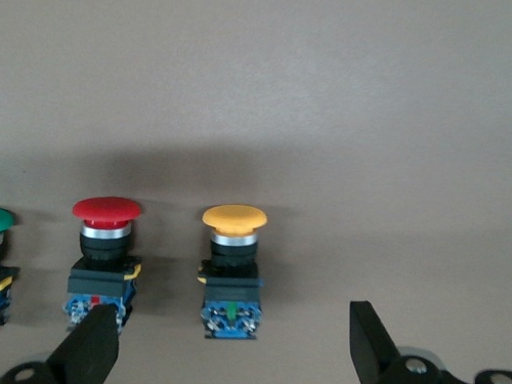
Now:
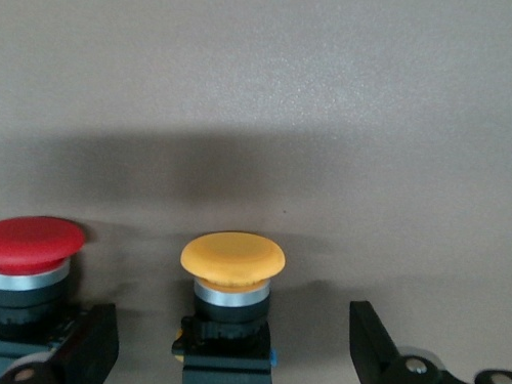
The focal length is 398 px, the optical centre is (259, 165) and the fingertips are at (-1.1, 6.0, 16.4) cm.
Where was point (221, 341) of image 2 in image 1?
[228, 267]
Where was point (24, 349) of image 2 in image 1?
[107, 275]
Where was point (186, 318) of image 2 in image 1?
[205, 261]
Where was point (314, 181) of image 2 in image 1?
[286, 172]
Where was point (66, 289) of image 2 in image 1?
[128, 242]
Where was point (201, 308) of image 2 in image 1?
[215, 248]
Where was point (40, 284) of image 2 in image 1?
[115, 236]
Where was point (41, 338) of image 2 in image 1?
[117, 269]
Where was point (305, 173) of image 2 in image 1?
[280, 167]
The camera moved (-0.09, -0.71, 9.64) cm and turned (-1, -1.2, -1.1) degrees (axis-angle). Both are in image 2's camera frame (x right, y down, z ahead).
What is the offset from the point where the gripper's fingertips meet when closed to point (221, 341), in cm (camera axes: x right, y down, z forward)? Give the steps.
Match in image 1: (228, 267)
Lens distortion: small
With the camera's turn undone = (228, 267) rotated by (1, 1.2, 1.1) degrees = (235, 259)
Shift in y = 259 - 341 = -82 px
Pixels from centre = 259 - 165 = 94 px
Depth = (focal length · move down - pixels from centre · move ahead) / shift = (398 · (-0.71) - 94 · 9.64) / (-82) = (-282.58 - 906.16) / (-82) = -1188.74 / (-82) = 14.5 cm
Right of the camera = (x - centre x) · depth / focal length = (221 - 259) · 14.5 / 398 = -1.4 cm
Down from the camera = (y - centre y) · depth / focal length = (341 - 165) · 14.5 / 398 = 6.4 cm
From the fingertips = (right, down, depth) - fingertips = (-1.4, 6.4, 14.5) - (-1.1, 6.0, 16.4) = (-0.3, 0.4, -1.9) cm
Is that point where the fingertips would close? yes
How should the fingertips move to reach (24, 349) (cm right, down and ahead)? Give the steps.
Match in image 1: (107, 275)
Lens distortion: small
With the camera's turn undone = (107, 275) rotated by (1, 1.2, 1.1) degrees = (115, 264)
Shift in x = 115 - 24 = 91 px
Pixels from centre = 115 - 259 = -144 px
Depth = (focal length · move right - pixels from centre · move ahead) / shift = (398 · (-0.09) - (-144) · 9.64) / 91 = (-35.82 - (-1388.16)) / 91 = 1352.34 / 91 = 14.9 cm
Right of the camera ≈ -9.0 cm
Down from the camera ≈ 7.0 cm
From the fingertips = (right, down, depth) - fingertips = (-9.0, 7.0, 14.9) - (-1.1, 6.0, 16.4) = (-7.9, 1.0, -1.5) cm
Is that point where the fingertips would close? no
